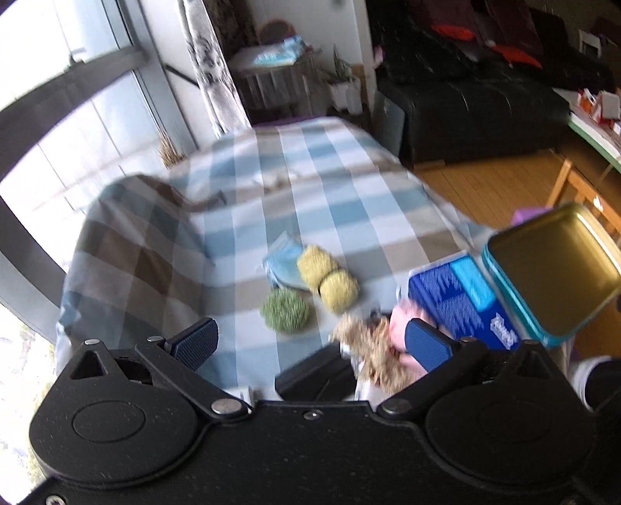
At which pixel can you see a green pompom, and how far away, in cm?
(285, 311), 36.4 cm

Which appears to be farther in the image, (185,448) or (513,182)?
(513,182)

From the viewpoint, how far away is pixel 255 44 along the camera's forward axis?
95.8 centimetres

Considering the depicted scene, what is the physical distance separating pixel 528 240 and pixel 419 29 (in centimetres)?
118.5

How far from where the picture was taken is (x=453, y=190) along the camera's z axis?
1.06 metres

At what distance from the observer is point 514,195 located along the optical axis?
3.231ft

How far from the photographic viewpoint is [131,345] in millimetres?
283

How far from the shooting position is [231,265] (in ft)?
1.62

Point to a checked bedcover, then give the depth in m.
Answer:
[334, 194], 0.552 m

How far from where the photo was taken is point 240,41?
3.062ft

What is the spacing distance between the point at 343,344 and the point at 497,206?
1.02 m

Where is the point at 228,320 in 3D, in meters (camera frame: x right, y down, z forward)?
(-0.130, 0.103, 0.422)

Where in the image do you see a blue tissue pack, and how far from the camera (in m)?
[458, 299], 0.309 m

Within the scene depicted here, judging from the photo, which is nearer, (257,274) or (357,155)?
(257,274)

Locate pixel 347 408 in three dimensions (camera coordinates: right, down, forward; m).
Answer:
(0.008, 0.035, 0.059)

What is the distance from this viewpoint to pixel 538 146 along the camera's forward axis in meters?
1.07

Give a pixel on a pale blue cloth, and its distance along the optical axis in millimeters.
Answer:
[281, 264], 423 millimeters

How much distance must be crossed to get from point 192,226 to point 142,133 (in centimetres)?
103.0

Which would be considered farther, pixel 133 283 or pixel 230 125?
pixel 230 125

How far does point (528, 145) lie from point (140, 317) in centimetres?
159.4

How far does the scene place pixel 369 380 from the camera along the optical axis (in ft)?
0.87

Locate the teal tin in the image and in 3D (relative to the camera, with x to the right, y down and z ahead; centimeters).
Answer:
[551,272], at (38.6, 3.2, 35.1)
